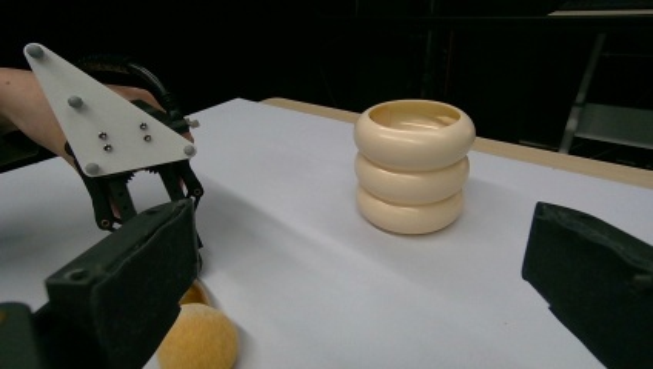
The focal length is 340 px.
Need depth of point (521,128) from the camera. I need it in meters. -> Point (521,128) lies at roughly 1.386 m from the camera.
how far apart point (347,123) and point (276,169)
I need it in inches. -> Point (347,123) and point (276,169) sit about 6.8 in from each other.
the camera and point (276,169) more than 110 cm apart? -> No
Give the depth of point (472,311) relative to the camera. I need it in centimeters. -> Point (472,311) is at a depth of 22.7 cm.
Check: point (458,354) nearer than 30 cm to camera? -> Yes
